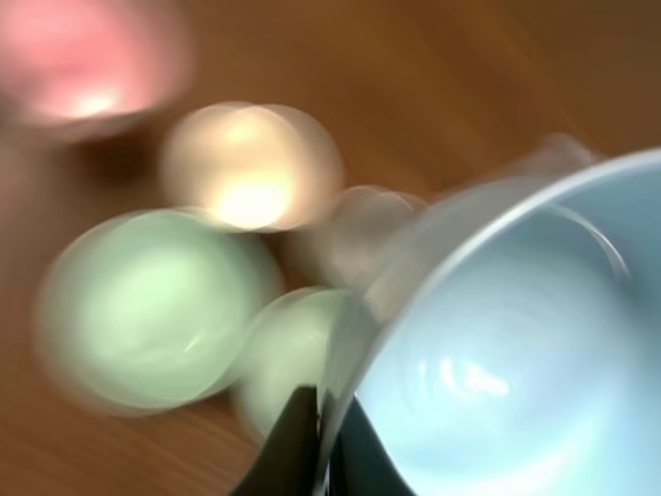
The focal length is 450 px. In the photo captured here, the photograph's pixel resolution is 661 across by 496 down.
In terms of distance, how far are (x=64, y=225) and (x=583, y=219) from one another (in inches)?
11.65

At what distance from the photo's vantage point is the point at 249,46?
0.361m

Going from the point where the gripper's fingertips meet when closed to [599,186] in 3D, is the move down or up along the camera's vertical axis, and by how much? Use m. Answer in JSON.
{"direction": "up", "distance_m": 0.049}

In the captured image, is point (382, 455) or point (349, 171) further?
point (349, 171)

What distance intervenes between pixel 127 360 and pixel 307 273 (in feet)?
0.484

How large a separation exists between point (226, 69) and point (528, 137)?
1.163ft

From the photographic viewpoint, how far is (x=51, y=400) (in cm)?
27.9

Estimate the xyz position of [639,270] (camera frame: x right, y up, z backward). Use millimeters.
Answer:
(86, -6, -123)

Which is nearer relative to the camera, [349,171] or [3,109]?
[3,109]

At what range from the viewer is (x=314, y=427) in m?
0.077

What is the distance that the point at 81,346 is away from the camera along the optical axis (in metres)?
0.288

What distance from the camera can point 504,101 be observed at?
504mm

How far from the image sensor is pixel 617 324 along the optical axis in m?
0.127

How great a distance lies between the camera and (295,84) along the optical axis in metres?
0.379

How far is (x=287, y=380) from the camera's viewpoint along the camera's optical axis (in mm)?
353

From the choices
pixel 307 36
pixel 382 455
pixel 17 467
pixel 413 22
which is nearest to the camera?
pixel 382 455

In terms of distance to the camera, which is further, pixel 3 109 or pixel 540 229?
pixel 3 109

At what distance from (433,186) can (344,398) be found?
383 mm

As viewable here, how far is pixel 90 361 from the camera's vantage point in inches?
11.41

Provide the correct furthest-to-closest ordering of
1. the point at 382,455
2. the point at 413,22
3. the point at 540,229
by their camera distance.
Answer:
the point at 413,22, the point at 540,229, the point at 382,455

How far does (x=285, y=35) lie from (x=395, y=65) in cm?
11.5

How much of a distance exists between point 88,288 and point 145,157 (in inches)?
3.87

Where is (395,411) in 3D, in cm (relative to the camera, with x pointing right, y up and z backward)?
(1.8, -4.5, -12.4)

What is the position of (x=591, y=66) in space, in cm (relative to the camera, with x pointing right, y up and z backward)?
(30.3, 21.0, -51.6)

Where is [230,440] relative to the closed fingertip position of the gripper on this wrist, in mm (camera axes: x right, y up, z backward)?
(-73, -109, -235)

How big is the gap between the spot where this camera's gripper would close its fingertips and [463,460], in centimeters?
6.2

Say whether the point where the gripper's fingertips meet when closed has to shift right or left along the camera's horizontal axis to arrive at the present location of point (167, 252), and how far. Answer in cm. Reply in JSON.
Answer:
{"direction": "left", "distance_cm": 11.4}
